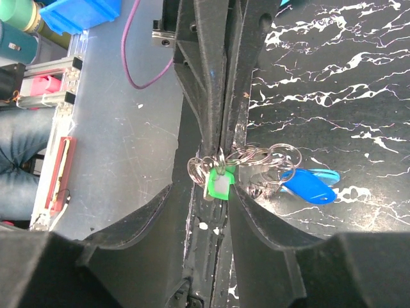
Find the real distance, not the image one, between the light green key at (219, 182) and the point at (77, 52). In the real scene, the light green key at (219, 182) and the point at (77, 52) are separated by 81 cm, point to point.
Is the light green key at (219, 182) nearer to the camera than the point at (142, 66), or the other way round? Measured from the camera, the closer of the point at (142, 66) and the light green key at (219, 182) is the light green key at (219, 182).
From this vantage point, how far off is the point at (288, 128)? The point at (288, 128) appears at a camera distance of 44 cm.
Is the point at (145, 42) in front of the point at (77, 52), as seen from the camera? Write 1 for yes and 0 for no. 1
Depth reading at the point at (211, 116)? The camera sees the point at (211, 116) at a depth of 15 cm.
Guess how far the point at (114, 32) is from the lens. The point at (114, 32) sits 71 cm from the camera.
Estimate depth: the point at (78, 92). The point at (78, 92) appears at a camera distance of 74 cm.
